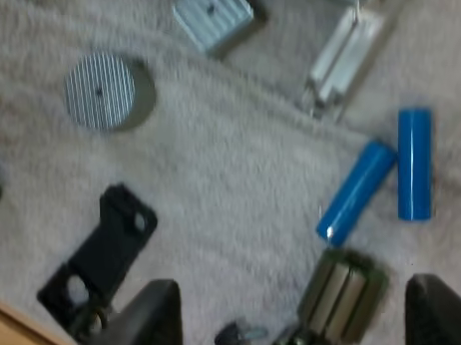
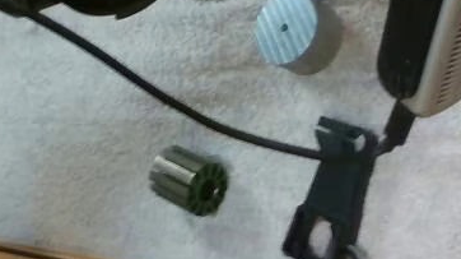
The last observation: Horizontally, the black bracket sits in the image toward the right.
